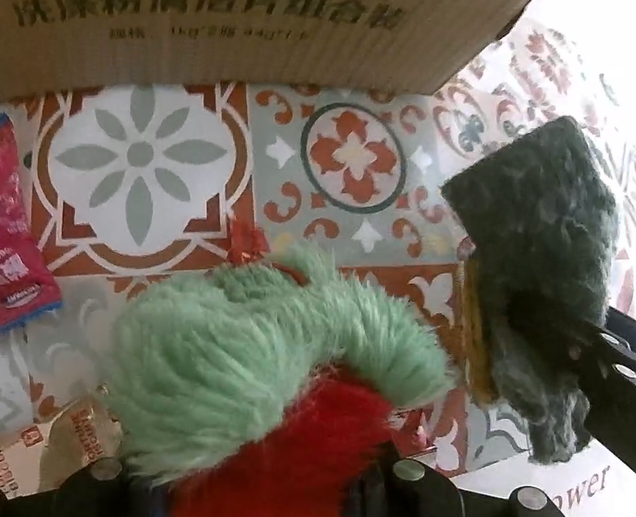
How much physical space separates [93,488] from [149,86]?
15.8 cm

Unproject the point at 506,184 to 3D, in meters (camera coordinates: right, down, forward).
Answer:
(0.073, -0.029, 0.149)

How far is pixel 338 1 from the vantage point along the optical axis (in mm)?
124

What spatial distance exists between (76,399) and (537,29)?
384mm

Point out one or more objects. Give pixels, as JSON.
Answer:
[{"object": "red-green plush", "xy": [261, 381]}]

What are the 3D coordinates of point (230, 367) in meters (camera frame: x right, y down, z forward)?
(-0.014, 0.017, 0.063)

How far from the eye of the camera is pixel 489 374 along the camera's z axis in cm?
16.2

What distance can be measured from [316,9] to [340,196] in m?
0.079

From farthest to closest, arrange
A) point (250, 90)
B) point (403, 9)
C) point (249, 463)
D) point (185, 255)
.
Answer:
point (250, 90)
point (185, 255)
point (403, 9)
point (249, 463)

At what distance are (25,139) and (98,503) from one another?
0.496ft

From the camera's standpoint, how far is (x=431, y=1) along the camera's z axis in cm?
12.6

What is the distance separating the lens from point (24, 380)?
12.6cm

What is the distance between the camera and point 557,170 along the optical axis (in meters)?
0.141

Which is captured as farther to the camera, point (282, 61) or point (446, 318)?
point (446, 318)

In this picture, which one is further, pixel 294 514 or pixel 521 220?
pixel 521 220

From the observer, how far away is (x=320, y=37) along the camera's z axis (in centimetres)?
14.5

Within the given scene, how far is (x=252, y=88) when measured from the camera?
0.177 meters

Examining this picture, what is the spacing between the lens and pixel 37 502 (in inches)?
2.37
